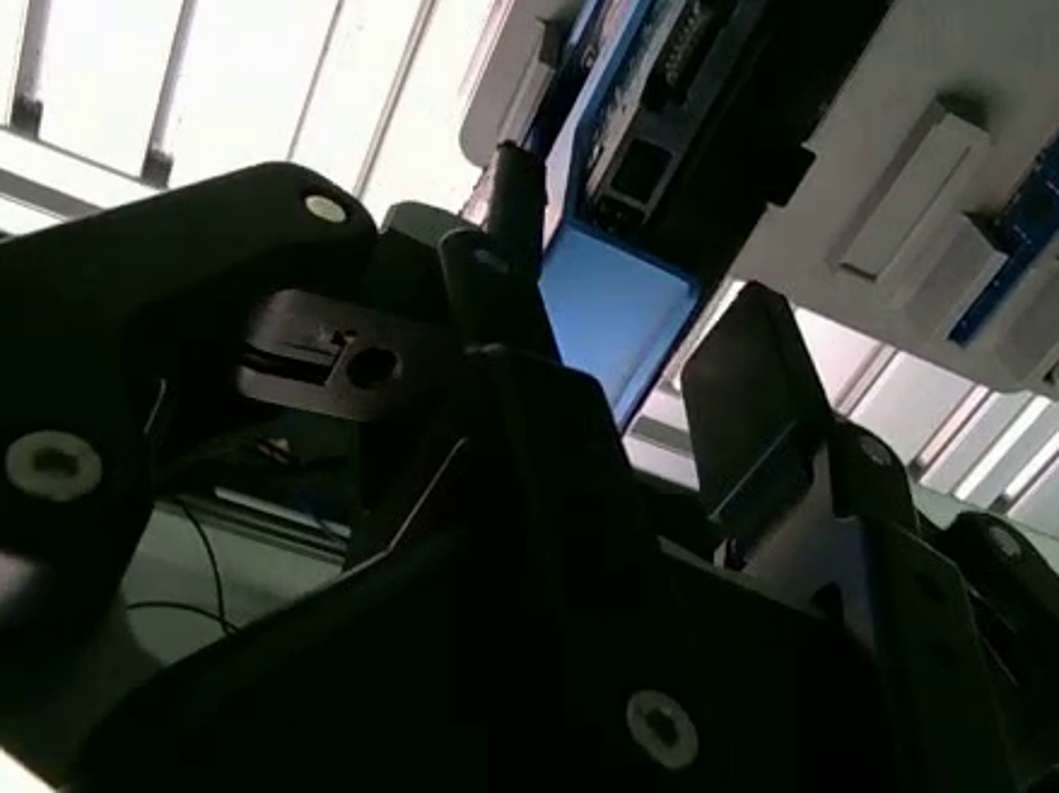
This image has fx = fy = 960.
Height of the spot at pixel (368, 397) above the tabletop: 18.6 cm.
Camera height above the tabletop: 27.0 cm.
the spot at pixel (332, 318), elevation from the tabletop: 18.5 cm.
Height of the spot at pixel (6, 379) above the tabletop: 21.5 cm.
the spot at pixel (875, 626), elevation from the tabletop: 21.0 cm.
